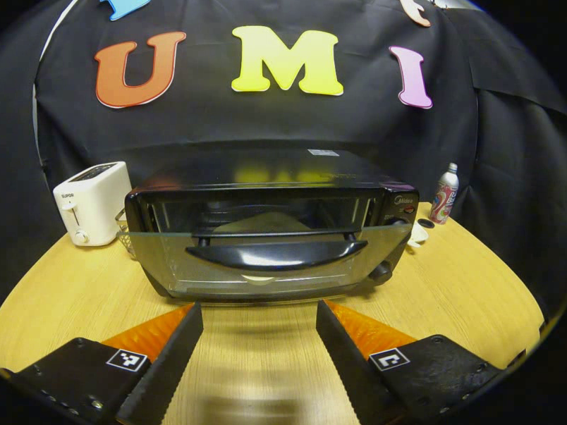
the spot at pixel (288, 122) depth value (centimetres):
57
measured distance the spot at pixel (312, 166) to the spot at pixel (261, 186) (centimetres):
10
depth order the spot at pixel (428, 82) vs the spot at pixel (261, 186) - farther:
spot at pixel (428, 82)
measured depth of the spot at pixel (430, 334) (centimetres):
22
closer to viewer the spot at pixel (312, 166) vs the spot at pixel (379, 132):
spot at pixel (312, 166)
depth at the spot at pixel (452, 237) (centimetres):
44
